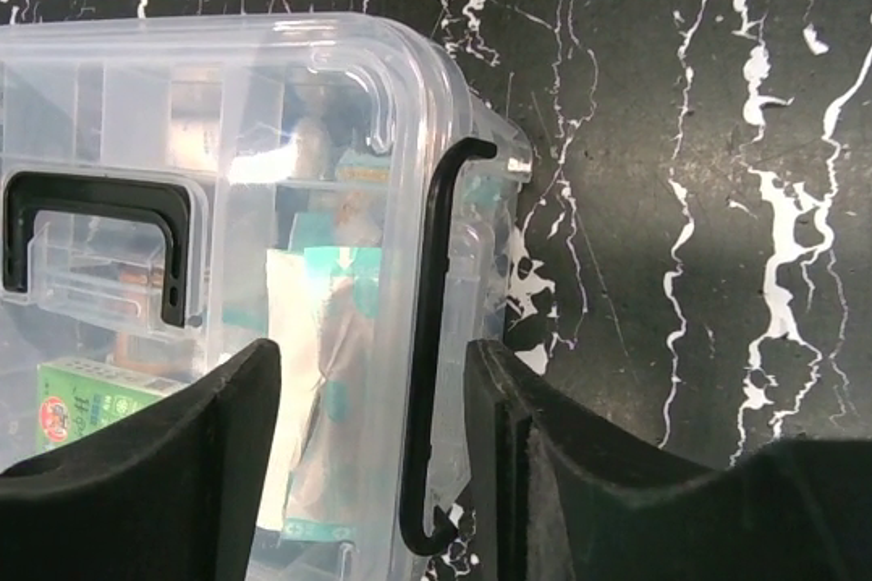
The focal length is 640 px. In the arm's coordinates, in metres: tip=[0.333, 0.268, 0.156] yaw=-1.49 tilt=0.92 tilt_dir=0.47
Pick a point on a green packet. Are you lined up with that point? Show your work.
Green packet: at (83, 394)
Going straight down, the gripper lands at: (392, 344)
Gap right in the picture ~ -0.112 m
Gap up in the picture ~ -0.023 m
Picture right, in the arm's axes = (cos(yaw), sin(yaw)) = (cos(-1.49), sin(-1.49)) = (0.081, -0.997)
Picture up, in the arm's axes = (-sin(yaw), cos(yaw)) = (0.997, 0.081)
Move = gap right * picture right + gap up * picture up = -0.112 * (0.081, -0.997) + (-0.023) * (0.997, 0.081) = (-0.032, 0.110) m
New position = tip + move = (0.333, 0.268) + (-0.032, 0.110) = (0.301, 0.378) m
Length of the move = sqrt((-0.032)**2 + 0.110**2) = 0.115 m
Lined up (within 0.02 m)? 0.115 >= 0.02, so no
